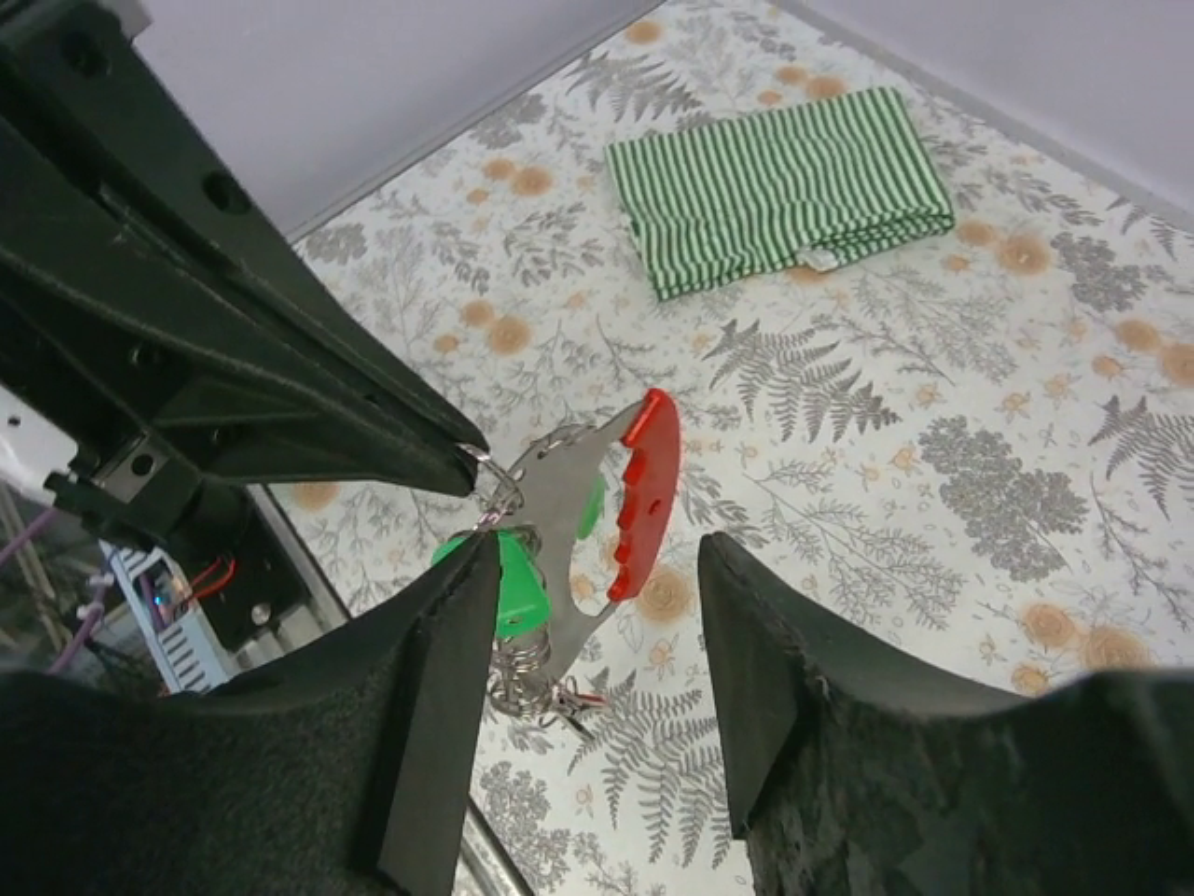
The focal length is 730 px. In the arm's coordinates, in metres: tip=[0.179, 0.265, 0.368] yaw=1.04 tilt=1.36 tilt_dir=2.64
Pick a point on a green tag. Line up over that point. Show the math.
Green tag: pixel (525, 607)
Where the gripper would land: (686, 748)
Error right in the image ≈ -0.028 m
Error up in the image ≈ 0.002 m
Image right, in the arm's axes = (cos(yaw), sin(yaw)) = (cos(1.04), sin(1.04)) = (0.506, 0.862)
Image up, in the arm's axes = (-sin(yaw), cos(yaw)) = (-0.862, 0.506)
Move = error right · image right + error up · image up = -0.028 · (0.506, 0.862) + 0.002 · (-0.862, 0.506) = (-0.016, -0.023) m
Goal = tip + move = (0.179, 0.265) + (-0.016, -0.023) = (0.163, 0.242) m
Length of the move = √((-0.016)² + (-0.023)²) = 0.028 m
Lined up to begin with (within 0.02 m)? 0.028 ≥ 0.02, so no
